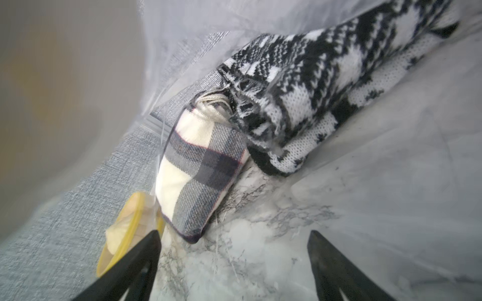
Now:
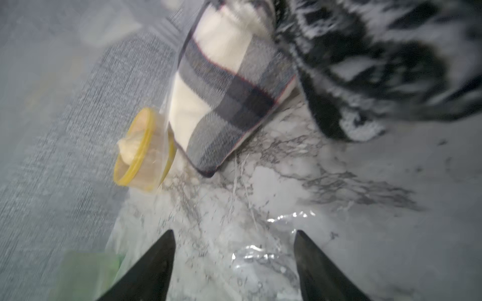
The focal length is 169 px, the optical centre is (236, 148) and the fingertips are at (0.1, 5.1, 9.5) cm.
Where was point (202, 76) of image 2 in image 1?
[183, 154]
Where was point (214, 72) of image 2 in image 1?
[191, 150]
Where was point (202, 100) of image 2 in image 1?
[184, 172]
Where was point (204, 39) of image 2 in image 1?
[182, 130]
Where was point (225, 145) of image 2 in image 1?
[205, 206]
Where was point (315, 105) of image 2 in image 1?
[254, 154]
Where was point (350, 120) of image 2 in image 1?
[275, 159]
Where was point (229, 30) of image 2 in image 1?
[198, 122]
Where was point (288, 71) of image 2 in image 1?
[242, 140]
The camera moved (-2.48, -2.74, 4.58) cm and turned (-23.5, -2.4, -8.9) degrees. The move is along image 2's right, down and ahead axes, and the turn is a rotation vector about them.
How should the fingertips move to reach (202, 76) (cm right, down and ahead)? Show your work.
In image 1: (183, 154)
Lens distortion: small, but non-square pixels can throw off triangulation
Depth by eye ~ 17.7 cm
Right of the camera ~ -3.5 cm
Down from the camera ~ -7.0 cm
Offset = (right, down, depth) - fingertips = (-3.5, -7.0, 17.7) - (0.1, 5.1, 9.5) = (-3.6, -12.1, 8.2) cm
Between the fingers? no
